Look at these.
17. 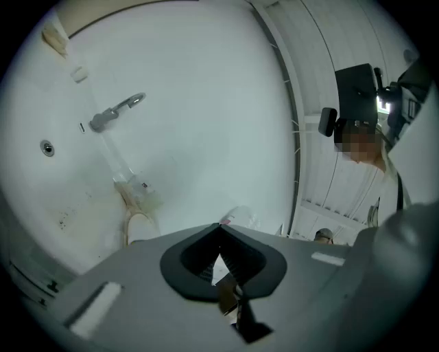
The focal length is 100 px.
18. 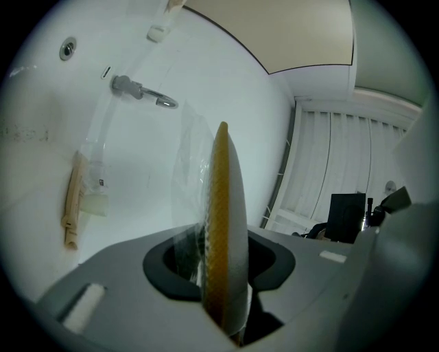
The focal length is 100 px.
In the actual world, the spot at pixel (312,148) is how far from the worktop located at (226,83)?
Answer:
176.0 centimetres.
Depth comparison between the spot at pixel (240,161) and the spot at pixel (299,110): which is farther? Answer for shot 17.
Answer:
The spot at pixel (299,110).
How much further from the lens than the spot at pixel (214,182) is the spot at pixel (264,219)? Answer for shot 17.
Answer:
62.3 centimetres.
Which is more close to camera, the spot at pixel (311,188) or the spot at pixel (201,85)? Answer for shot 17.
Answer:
The spot at pixel (201,85).
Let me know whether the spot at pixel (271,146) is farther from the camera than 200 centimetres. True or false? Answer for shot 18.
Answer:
False.
